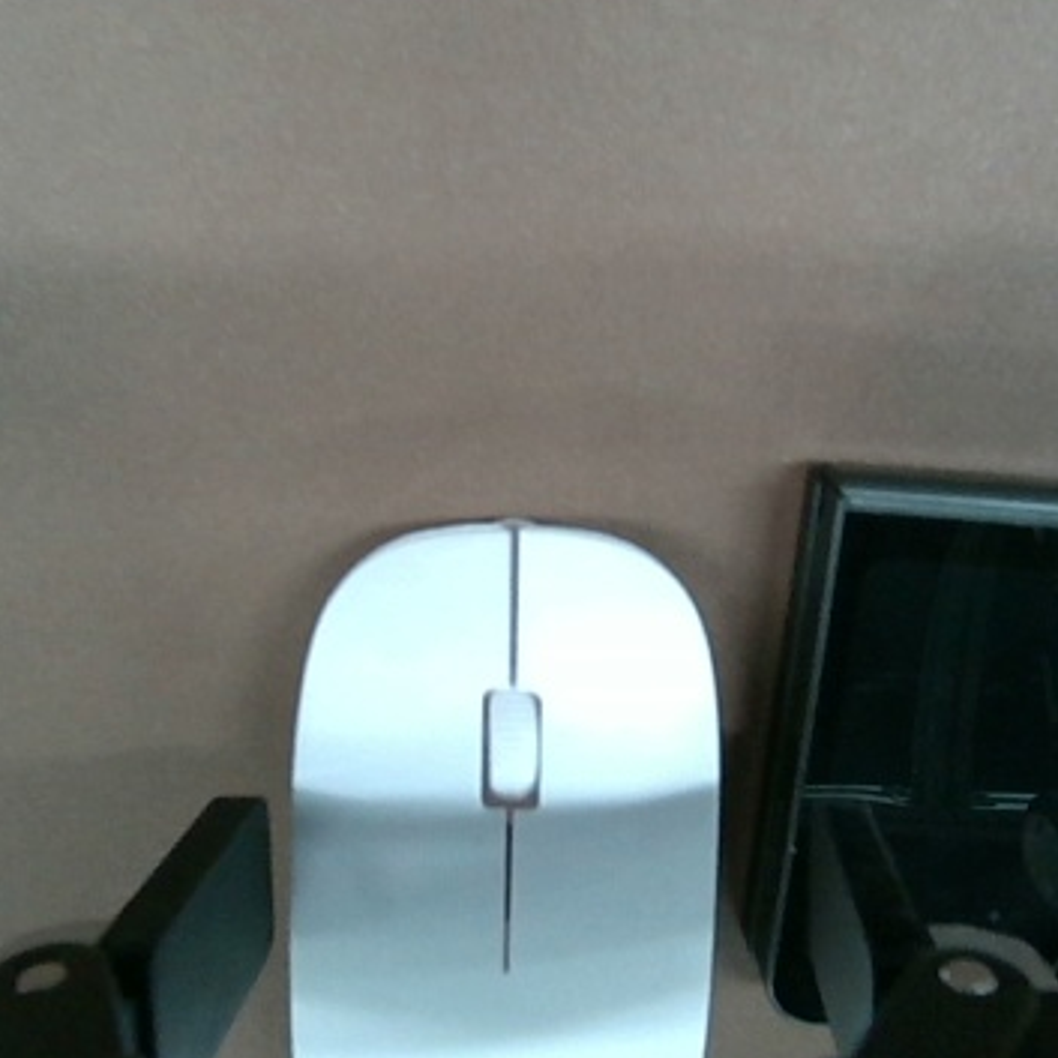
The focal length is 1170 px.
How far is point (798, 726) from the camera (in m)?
0.161
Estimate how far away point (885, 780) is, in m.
0.162
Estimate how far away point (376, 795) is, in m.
0.147
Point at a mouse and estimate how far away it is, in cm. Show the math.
Location: (505, 777)
Endpoints: (292, 836), (714, 836)
Apparent size = 714 - 292 = 422 px
Physical size ≈ 5.4 cm
Depth = focal length * physical size / apparent size = 1170 * 5.4 / 422 = 15.0 cm
